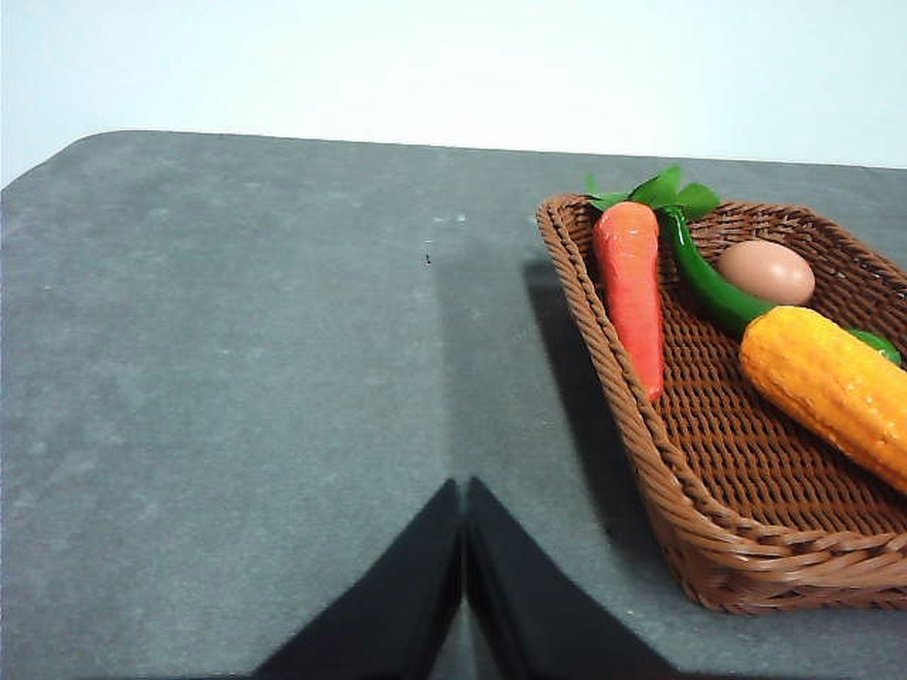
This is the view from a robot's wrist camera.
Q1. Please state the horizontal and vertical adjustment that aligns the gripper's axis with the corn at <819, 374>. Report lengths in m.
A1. Right by 0.161 meters, then down by 0.047 meters.

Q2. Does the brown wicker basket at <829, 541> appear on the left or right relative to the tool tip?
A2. Right.

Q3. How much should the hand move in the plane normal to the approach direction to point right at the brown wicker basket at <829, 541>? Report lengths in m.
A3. Right by 0.106 meters, then down by 0.051 meters.

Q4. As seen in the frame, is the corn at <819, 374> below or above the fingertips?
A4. Above.

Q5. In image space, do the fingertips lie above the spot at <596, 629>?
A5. Yes.

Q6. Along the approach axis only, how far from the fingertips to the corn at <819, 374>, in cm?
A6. 16.6 centimeters.

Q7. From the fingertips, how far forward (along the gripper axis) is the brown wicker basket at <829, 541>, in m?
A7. 0.052 meters.

